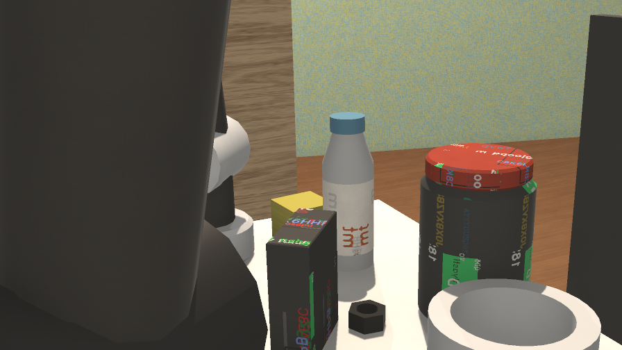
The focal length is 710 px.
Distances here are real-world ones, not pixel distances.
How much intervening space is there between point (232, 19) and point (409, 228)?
1.371ft

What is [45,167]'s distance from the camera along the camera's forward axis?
220 mm

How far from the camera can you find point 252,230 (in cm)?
65.5

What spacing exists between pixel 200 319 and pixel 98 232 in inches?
2.65

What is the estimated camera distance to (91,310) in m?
0.241

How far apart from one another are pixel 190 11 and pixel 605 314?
0.855m

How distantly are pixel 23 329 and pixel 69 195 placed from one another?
0.159ft

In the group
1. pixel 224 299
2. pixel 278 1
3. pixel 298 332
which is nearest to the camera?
pixel 224 299

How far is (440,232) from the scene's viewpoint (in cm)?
50.0

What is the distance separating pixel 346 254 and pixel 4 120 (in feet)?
1.401

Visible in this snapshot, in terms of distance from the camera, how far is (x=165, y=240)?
24.3 centimetres

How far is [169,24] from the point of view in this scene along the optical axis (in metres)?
0.210

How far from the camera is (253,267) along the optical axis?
0.639 meters

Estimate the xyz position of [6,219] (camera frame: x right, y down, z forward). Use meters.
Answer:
(-0.100, 0.015, 0.236)

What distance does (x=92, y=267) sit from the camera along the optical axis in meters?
0.234

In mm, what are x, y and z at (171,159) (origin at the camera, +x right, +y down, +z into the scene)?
(-45, -5, 231)

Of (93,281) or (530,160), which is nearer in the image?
(93,281)

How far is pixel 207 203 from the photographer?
0.630 metres

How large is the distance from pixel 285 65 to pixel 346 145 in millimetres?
442

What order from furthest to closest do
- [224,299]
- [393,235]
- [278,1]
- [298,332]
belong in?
1. [278,1]
2. [393,235]
3. [298,332]
4. [224,299]

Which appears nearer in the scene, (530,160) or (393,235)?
(530,160)

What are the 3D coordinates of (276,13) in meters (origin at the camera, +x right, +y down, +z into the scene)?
(-0.048, -0.224, 0.991)
